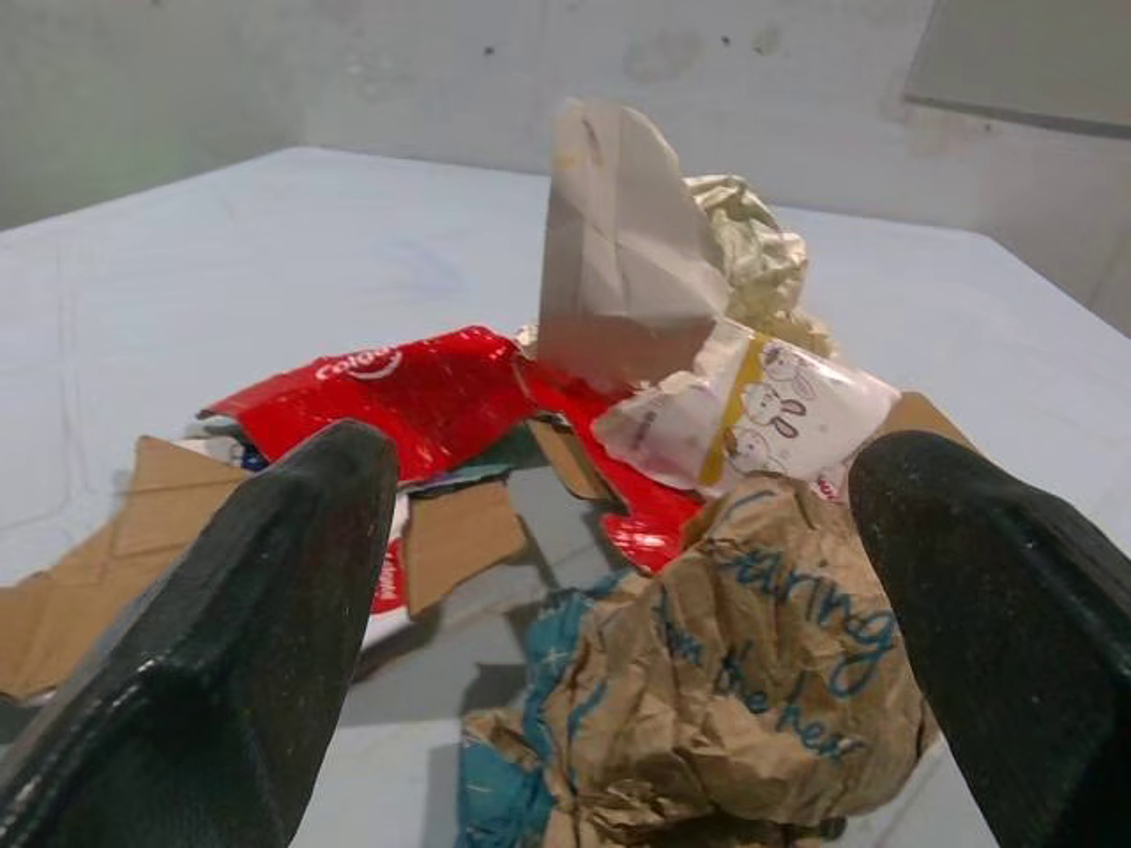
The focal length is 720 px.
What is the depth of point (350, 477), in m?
0.083
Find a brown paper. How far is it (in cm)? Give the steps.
Pixel: (465, 530)
Endpoints: (405, 561), (514, 515)
Size in pixels = √((514 - 405)² + (561 - 515)²) = 118 px
True size ≈ 3.3 cm
Distance = focal length × true size / size in pixels = 720 × 3.3 / 118 = 20.1 cm
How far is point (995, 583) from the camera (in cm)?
7.1
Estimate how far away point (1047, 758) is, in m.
0.066
